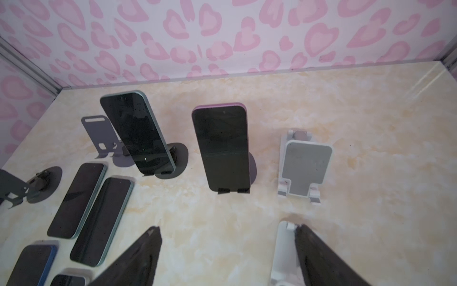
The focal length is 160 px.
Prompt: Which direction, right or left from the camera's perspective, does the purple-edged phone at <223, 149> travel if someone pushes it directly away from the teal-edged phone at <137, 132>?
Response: right

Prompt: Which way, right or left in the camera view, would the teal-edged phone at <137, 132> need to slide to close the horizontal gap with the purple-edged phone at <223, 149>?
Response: right

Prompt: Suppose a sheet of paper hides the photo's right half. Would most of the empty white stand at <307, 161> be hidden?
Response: yes

